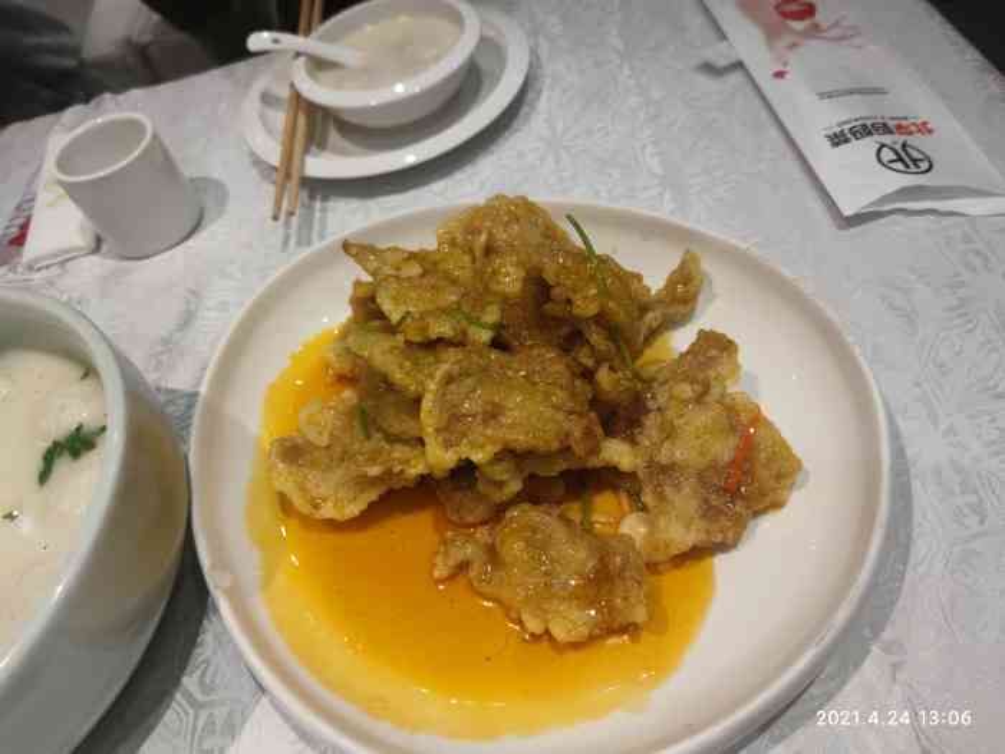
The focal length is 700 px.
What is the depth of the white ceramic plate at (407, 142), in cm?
46.9
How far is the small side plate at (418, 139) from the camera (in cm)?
46.9
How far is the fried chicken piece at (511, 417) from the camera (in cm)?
27.9
